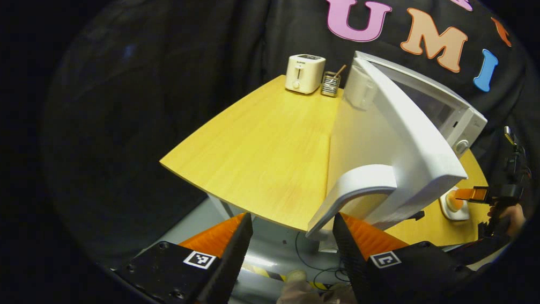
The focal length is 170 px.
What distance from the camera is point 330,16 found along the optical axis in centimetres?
54.6

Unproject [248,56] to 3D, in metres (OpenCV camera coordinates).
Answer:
(-0.131, -0.552, 0.751)

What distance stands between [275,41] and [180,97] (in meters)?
0.60

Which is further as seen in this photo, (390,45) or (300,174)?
(390,45)

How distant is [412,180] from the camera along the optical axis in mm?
72

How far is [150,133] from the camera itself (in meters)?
0.46

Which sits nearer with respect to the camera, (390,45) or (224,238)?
(224,238)

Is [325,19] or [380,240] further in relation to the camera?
[325,19]

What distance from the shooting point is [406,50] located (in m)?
0.45

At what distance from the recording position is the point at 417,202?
72 mm

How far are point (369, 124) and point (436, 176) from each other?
4.79 inches

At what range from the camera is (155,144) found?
49.8cm

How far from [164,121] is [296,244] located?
934 mm

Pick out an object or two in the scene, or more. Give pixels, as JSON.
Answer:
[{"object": "swung-out microwave door", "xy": [379, 161]}]

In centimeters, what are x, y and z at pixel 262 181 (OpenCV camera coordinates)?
(-1.5, 6.4, 32.6)

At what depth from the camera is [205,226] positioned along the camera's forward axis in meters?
0.87

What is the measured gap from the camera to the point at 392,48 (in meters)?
0.49

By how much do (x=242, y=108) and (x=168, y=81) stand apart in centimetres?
27.8
